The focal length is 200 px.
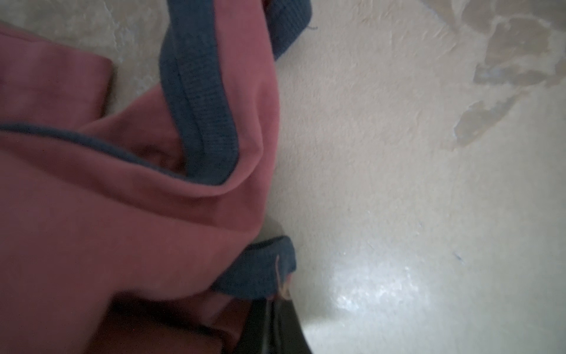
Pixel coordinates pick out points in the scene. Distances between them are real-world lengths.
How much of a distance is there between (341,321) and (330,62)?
0.399 ft

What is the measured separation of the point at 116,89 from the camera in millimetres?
102

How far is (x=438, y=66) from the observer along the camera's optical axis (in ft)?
0.32

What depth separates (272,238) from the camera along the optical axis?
0.10 m

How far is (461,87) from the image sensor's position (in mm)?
96

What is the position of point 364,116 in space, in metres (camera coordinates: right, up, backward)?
(0.046, 0.025, -0.098)

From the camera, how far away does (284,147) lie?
99 millimetres

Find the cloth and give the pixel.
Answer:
(122, 214)

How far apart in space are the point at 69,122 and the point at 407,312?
7.50 inches

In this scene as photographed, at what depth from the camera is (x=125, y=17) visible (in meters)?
0.10

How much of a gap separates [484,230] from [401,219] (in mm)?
40

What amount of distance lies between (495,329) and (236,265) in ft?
0.43

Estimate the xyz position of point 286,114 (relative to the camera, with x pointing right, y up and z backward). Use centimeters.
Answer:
(0.7, 2.7, -9.9)

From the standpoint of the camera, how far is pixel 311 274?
10.0cm

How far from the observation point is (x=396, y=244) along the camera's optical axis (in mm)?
99
